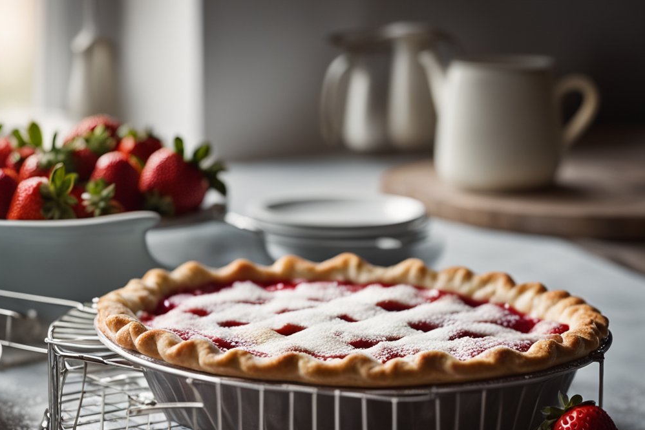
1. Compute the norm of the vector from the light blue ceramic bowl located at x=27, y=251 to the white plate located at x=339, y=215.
Close to 29.5cm.
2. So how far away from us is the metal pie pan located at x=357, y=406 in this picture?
Somewhere near 67.3cm.
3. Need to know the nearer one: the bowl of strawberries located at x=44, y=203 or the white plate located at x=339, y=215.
The bowl of strawberries is in front.
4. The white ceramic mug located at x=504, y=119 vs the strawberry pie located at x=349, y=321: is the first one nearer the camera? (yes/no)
no
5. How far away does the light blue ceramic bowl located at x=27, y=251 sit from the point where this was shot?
The light blue ceramic bowl located at x=27, y=251 sits about 84.0cm away.
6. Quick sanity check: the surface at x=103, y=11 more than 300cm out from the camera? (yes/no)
no
